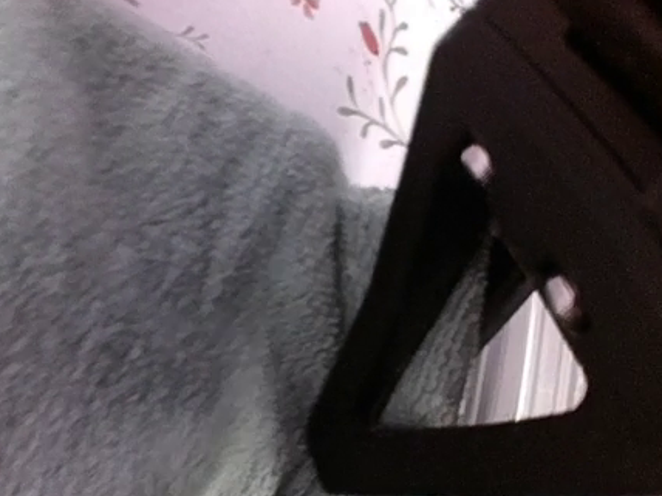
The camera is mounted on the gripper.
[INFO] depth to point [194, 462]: 3 in.
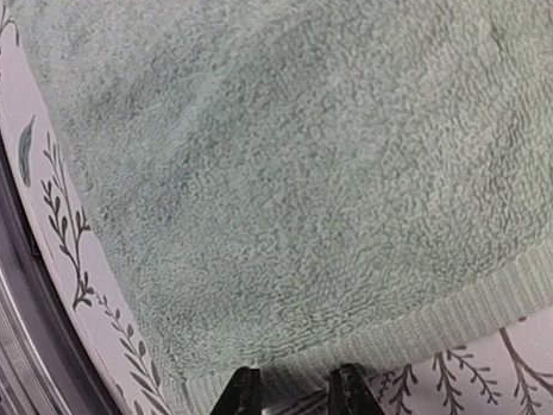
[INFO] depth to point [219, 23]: 4 in.
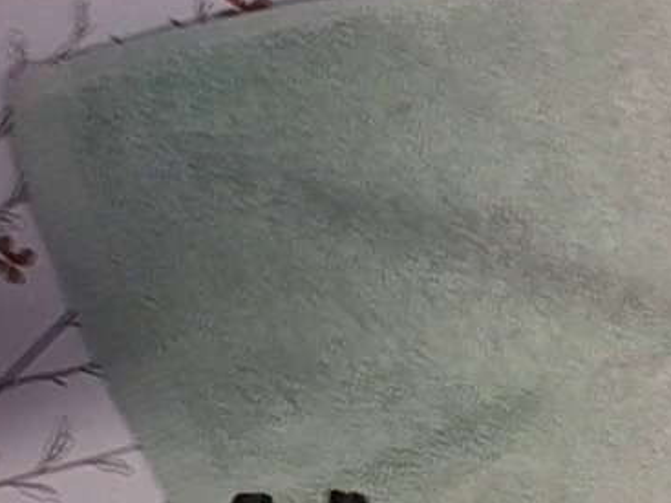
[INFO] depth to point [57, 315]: 6 in.
